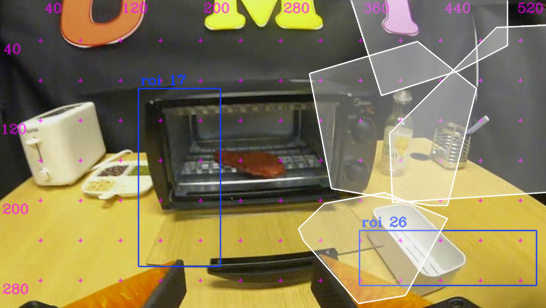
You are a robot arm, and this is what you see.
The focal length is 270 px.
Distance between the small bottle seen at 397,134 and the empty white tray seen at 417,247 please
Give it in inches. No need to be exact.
The distance is about 10 inches.
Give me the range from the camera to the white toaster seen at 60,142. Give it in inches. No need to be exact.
Roughly 16 inches.
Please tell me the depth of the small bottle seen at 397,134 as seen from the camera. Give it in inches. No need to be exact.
The small bottle seen at 397,134 sits about 19 inches away.
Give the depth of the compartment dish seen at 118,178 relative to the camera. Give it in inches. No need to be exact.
Around 18 inches.
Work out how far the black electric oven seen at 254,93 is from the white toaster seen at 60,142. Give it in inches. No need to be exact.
16 inches or so.
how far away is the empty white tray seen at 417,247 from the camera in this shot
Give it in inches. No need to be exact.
12 inches from the camera.
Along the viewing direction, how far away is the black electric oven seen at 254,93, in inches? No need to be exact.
That's 14 inches.
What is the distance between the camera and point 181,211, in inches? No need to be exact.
Around 16 inches.
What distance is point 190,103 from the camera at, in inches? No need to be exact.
It's 13 inches away.
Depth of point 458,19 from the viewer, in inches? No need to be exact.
28 inches from the camera.
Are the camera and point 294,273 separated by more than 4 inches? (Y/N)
Y
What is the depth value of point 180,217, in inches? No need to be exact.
Around 15 inches.
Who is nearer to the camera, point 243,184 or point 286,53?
Point 243,184, it seems.
